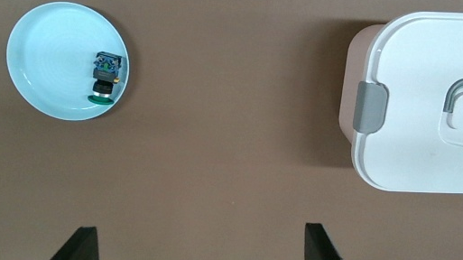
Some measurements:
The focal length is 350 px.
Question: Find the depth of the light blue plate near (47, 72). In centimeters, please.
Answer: 55.4 cm.

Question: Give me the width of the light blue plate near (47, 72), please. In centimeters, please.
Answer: 18.7 cm.

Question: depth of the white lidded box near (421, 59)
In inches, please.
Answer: 16.5 in.

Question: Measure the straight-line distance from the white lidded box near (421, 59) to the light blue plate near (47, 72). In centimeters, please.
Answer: 53.8 cm.

